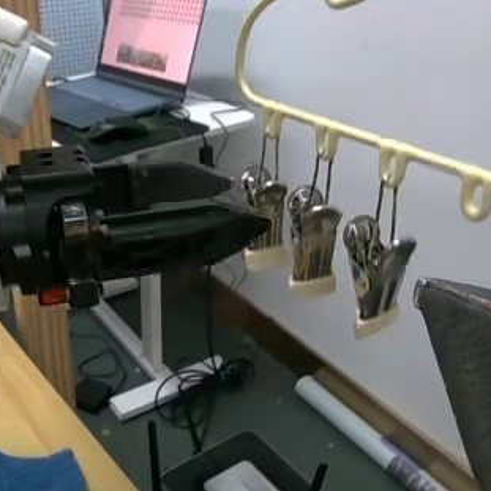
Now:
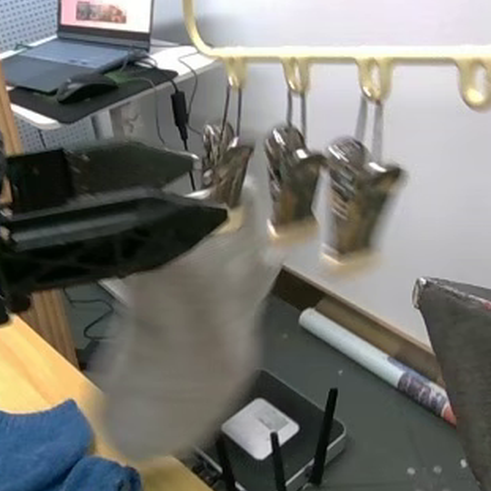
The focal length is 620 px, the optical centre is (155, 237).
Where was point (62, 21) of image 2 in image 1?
[102, 60]
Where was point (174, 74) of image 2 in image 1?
[205, 128]
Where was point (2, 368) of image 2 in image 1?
[2, 403]
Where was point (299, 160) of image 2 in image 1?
moved
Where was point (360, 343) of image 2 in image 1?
[354, 419]
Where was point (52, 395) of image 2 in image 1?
[51, 442]
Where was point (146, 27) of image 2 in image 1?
[183, 78]
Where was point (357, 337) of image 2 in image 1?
[352, 412]
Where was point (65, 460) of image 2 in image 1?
out of view
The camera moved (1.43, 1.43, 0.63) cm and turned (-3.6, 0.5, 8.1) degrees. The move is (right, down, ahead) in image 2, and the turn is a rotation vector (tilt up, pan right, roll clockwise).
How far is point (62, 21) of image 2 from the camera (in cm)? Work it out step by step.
Same point in image 1: (102, 60)
Lens distortion: small
Without the rotation = (102, 60) rotated by (3.6, -0.5, -8.1) degrees = (68, 27)
Parallax in x = 68 - 62 = 6 px, too small to triangulate
Depth ≈ 147.7 cm
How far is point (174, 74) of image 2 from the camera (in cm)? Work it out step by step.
Same point in image 1: (205, 128)
Lens distortion: small
Without the rotation = (205, 128) rotated by (3.6, -0.5, -8.1) degrees = (181, 82)
Parallax in y = 82 - 74 = 8 px, too small to triangulate
Depth ≈ 110.2 cm
